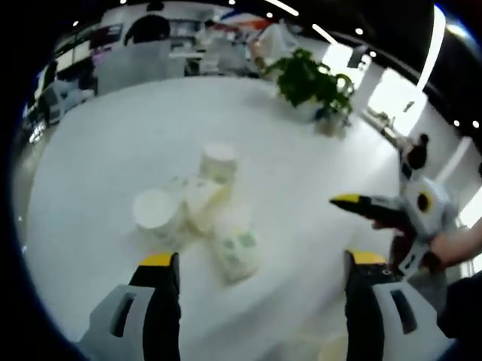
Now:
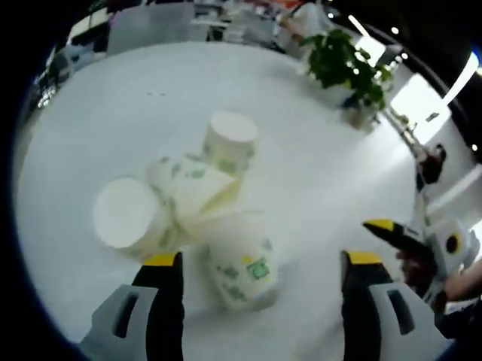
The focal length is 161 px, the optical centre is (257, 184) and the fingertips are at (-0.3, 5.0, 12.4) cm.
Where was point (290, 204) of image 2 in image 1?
[273, 203]
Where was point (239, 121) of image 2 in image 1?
[224, 147]
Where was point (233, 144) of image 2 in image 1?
[221, 162]
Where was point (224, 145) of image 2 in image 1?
[216, 164]
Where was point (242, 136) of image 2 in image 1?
[226, 157]
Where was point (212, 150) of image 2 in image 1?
[207, 169]
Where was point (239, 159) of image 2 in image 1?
[227, 173]
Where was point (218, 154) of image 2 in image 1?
[213, 171]
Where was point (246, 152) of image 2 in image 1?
[231, 167]
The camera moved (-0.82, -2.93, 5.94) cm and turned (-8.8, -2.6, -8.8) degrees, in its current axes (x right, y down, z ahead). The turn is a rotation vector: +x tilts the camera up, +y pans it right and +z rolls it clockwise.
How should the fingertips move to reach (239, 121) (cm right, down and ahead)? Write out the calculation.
Same point in image 1: (224, 147)
Lens distortion: small
Corrected for the turn = (224, 147) rotated by (8.8, 2.6, 8.8) degrees = (238, 116)
Parallax in y = 116 - 121 = -5 px, too small to triangulate
Estimated depth ≈ 14.8 cm
Right of the camera ≈ -1.8 cm
Down from the camera ≈ -6.2 cm
From the fingertips = (right, down, depth) - fingertips = (-1.8, -6.2, 14.8) - (-0.3, 5.0, 12.4) = (-1.5, -11.2, 2.4) cm
Between the fingers? no
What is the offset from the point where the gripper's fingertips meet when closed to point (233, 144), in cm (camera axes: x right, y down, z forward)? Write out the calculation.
Same point in image 1: (221, 162)
Lens distortion: small
Corrected for the turn = (221, 162) rotated by (8.8, 2.6, 8.8) degrees = (233, 132)
Parallax in y = 132 - 144 = -12 px
Pixels from centre = 132 - 184 = -52 px
Depth = (focal length × move down - pixels from centre × move ahead) / parallax = (161 × (-2.93) - (-52) × 5.94) / (-12) = (-471.73 - (-308.88)) / (-12) = -162.85 / (-12) = 13.6 cm
Right of the camera ≈ -2.2 cm
Down from the camera ≈ -3.6 cm
From the fingertips = (right, down, depth) - fingertips = (-2.2, -3.6, 13.6) - (-0.3, 5.0, 12.4) = (-1.9, -8.6, 1.2) cm
Between the fingers? no
